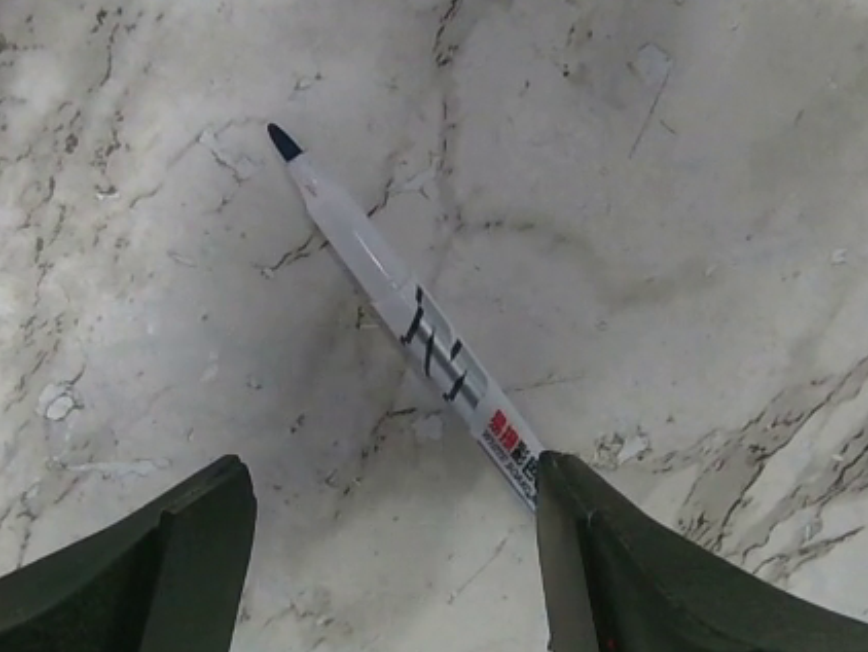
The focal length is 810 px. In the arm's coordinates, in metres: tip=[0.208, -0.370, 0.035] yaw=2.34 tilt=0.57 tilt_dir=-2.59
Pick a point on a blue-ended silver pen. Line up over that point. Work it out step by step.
Blue-ended silver pen: at (408, 309)
Where the gripper would land: (383, 431)
Error right in the picture ≈ 0.006 m
Error up in the picture ≈ 0.026 m
Picture right, in the arm's axes = (cos(yaw), sin(yaw)) = (cos(2.34), sin(2.34)) = (-0.696, 0.718)
Picture up, in the arm's axes = (-sin(yaw), cos(yaw)) = (-0.718, -0.696)
Move = error right · picture right + error up · picture up = 0.006 · (-0.696, 0.718) + 0.026 · (-0.718, -0.696) = (-0.023, -0.014) m
Target = tip + move = (0.208, -0.370) + (-0.023, -0.014) = (0.185, -0.384) m
Length of the move = √((-0.023)² + (-0.014)²) = 0.027 m
Lined up before moving (within 0.02 m)? 0.027 ≥ 0.02, so no
